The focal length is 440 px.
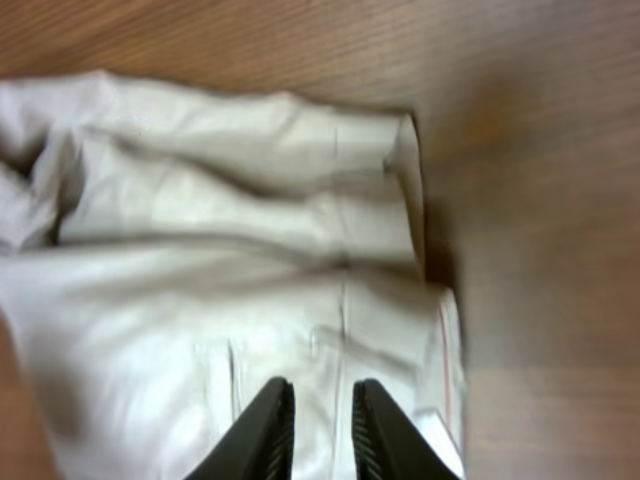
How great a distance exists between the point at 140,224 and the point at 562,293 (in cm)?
20.9

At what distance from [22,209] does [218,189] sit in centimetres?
11.9

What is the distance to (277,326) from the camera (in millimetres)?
215

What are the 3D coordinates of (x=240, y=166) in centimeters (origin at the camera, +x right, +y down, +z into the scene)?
(-3.9, -3.7, 21.9)

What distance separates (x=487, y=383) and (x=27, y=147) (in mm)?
276

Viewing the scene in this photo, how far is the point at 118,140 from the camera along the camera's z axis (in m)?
0.233

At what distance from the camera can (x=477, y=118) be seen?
0.588 ft

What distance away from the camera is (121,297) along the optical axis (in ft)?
0.787

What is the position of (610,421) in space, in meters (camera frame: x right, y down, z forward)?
(0.138, 0.086, 0.206)

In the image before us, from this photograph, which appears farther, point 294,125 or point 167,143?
point 167,143

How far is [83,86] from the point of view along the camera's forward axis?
0.745 feet

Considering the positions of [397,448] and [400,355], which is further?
[400,355]

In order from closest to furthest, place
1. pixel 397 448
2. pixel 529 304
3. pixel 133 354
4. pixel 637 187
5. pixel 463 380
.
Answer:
1. pixel 397 448
2. pixel 637 187
3. pixel 529 304
4. pixel 463 380
5. pixel 133 354

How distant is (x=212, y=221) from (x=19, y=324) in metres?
0.152

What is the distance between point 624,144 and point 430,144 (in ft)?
0.238

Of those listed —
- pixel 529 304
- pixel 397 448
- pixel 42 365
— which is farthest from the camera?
pixel 42 365

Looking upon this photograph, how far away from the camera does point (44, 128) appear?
0.784ft

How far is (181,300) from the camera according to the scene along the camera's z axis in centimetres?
22.9

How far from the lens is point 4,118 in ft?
0.787

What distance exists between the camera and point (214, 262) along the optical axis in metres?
0.224

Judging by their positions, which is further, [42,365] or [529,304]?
[42,365]

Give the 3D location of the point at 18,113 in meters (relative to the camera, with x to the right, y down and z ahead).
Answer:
(-0.163, -0.069, 0.236)

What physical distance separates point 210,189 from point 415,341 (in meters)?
0.122
